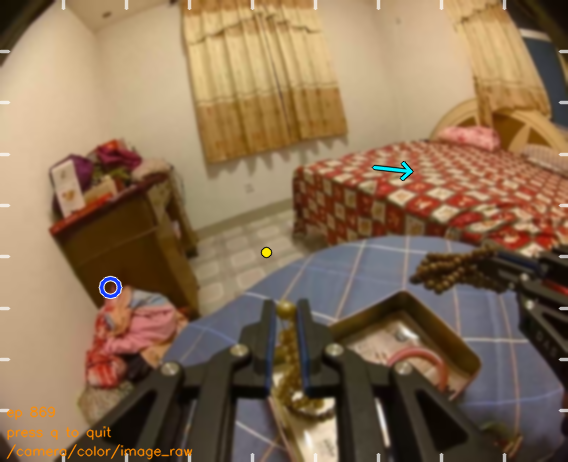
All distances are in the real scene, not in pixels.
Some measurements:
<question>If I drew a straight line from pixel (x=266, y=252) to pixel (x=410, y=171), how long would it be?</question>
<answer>It's about 1.178 meters.</answer>
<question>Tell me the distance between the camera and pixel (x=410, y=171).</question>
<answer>It's about 0.889 meters away.</answer>
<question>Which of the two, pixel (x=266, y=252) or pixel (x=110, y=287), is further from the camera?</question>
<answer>Pixel (x=266, y=252) lies farther out.</answer>
